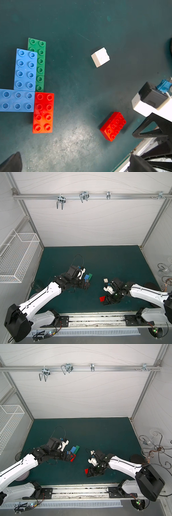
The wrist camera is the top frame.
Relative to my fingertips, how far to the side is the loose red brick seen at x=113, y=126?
right by 88 mm
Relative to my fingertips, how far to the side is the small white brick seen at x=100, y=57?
right by 58 mm
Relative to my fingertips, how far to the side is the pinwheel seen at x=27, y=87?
left by 77 mm
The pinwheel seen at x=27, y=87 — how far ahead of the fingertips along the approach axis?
roughly 106 mm
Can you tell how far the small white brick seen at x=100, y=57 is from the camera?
roughly 268 mm
